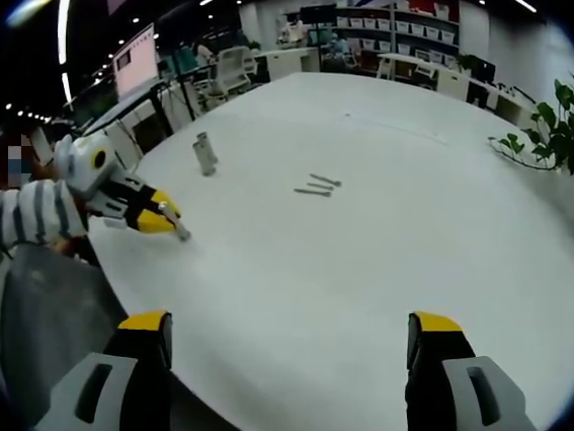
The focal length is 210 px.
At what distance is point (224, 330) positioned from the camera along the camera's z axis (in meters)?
0.182

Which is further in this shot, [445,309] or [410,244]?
[410,244]

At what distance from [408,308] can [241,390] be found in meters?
0.173

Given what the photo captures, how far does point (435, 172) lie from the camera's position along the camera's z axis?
0.299m

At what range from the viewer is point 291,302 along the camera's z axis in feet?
0.642

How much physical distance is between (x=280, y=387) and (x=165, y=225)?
21.7 centimetres

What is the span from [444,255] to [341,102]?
0.516 metres

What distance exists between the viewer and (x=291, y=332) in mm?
175

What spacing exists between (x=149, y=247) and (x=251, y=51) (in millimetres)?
4177

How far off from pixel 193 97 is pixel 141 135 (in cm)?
65.4

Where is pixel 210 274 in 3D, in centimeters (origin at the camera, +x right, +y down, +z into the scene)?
(-8.8, 6.7, 22.8)

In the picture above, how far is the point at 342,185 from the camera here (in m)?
0.302

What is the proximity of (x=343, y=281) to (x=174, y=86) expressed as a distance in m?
2.212

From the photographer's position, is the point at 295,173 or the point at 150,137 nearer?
the point at 295,173

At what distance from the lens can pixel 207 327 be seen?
185 millimetres

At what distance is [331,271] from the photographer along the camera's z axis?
213 millimetres

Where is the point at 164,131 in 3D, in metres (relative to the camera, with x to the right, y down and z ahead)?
(-0.549, -0.383, 0.802)

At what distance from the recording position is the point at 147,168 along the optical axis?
450 mm

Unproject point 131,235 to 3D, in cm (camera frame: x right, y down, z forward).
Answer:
(-26.3, 3.3, 29.3)

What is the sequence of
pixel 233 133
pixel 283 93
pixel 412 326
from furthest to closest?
pixel 283 93 → pixel 233 133 → pixel 412 326

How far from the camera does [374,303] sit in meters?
0.182

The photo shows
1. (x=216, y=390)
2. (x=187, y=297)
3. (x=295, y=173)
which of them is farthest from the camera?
(x=295, y=173)

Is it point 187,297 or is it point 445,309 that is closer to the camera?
point 445,309
